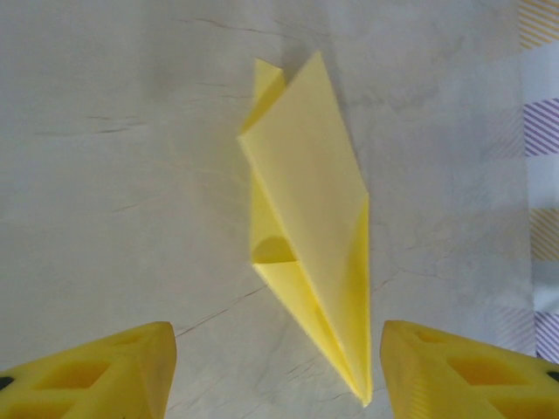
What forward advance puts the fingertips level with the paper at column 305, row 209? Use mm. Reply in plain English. The forward offset of the paper at column 305, row 209 from the gripper's fingertips along the gripper's pointing direction is 66 millimetres.
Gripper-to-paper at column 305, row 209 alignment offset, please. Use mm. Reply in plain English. To face the paper at column 305, row 209 head-on, the hand should translate 13 millimetres to the right and 7 millimetres up.
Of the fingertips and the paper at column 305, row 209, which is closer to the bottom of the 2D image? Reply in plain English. The fingertips are closer to the bottom edge than the paper at column 305, row 209.
